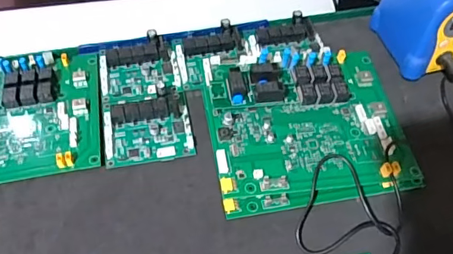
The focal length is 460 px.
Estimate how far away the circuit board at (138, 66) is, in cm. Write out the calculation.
Edges: (99, 75), (187, 75)
True span: about 10.5 cm
Span in pixels = 187 - 99 = 88 px
Depth = focal length * true span / span in pixels = 460 * 10.5 / 88 = 54.9 cm
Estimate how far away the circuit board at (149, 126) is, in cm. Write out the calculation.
Edges: (103, 139), (191, 123)
True span: about 9.8 cm
Span in pixels = sqrt((191 - 103)^2 + (139 - 123)^2) = 89 px
Depth = focal length * true span / span in pixels = 460 * 9.8 / 89 = 50.7 cm
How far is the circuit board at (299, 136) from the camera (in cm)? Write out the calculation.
Edges: (210, 137), (391, 105)
True span: about 19.4 cm
Span in pixels = sqrt((391 - 210)^2 + (137 - 105)^2) = 184 px
Depth = focal length * true span / span in pixels = 460 * 19.4 / 184 = 48.5 cm
